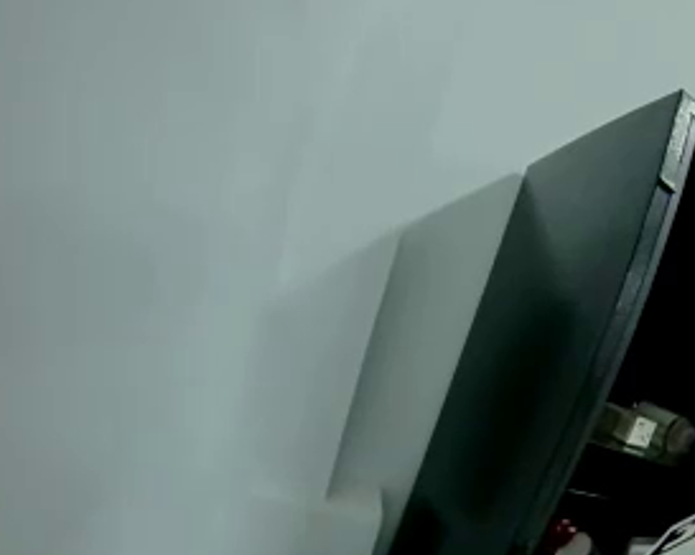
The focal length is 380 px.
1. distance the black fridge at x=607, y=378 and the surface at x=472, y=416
25.5cm
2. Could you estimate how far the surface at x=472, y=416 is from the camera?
52.1cm
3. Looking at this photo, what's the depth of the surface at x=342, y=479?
65.0cm
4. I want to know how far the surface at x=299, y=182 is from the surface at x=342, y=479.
51.3cm
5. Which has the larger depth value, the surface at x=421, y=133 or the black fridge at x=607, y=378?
the surface at x=421, y=133
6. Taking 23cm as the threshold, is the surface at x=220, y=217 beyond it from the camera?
yes
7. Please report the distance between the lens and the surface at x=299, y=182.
58.6cm
